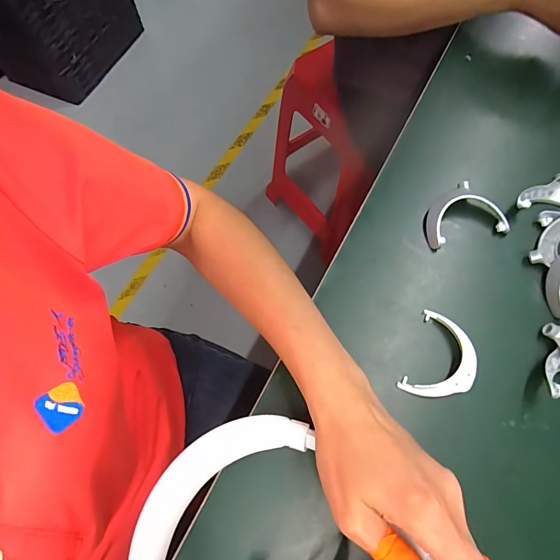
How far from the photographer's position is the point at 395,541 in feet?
0.612

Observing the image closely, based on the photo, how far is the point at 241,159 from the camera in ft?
4.559

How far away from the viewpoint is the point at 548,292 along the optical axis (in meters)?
0.306

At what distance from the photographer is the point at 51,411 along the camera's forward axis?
7.66 inches

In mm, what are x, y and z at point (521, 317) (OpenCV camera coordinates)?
(205, 31, 311)

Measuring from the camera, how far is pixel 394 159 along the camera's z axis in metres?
0.375

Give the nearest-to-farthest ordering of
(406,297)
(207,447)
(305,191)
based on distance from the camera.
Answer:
(207,447), (406,297), (305,191)

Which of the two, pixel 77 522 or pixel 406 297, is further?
pixel 406 297

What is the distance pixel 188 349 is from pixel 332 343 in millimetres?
314

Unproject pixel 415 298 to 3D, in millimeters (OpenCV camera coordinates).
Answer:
(117, 16, 317)

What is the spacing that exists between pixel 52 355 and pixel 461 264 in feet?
1.046

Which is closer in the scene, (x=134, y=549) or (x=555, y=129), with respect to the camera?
(x=134, y=549)

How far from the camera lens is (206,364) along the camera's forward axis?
51.4cm

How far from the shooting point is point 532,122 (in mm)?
393

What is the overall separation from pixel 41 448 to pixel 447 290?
311 mm

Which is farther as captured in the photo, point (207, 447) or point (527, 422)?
point (527, 422)

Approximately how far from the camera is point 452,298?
31.9 centimetres

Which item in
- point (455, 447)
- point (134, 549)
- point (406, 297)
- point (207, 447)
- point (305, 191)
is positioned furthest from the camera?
point (305, 191)

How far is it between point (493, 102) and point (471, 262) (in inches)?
7.81

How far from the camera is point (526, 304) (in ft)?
1.033

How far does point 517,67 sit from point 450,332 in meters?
0.347

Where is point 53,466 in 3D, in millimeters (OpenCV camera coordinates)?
(-121, 100, 196)

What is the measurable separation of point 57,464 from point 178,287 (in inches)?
39.40
